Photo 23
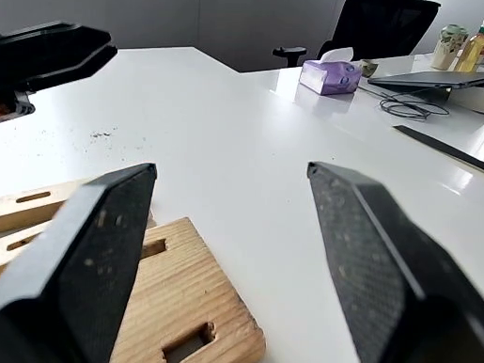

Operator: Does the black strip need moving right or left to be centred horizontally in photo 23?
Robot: left
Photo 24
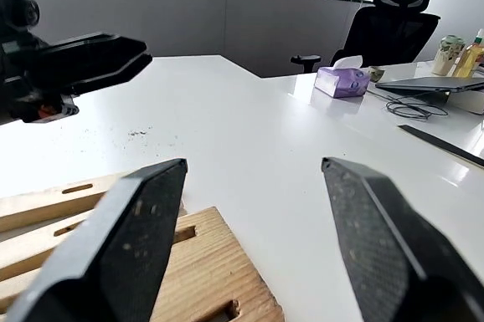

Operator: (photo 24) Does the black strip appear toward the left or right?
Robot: right
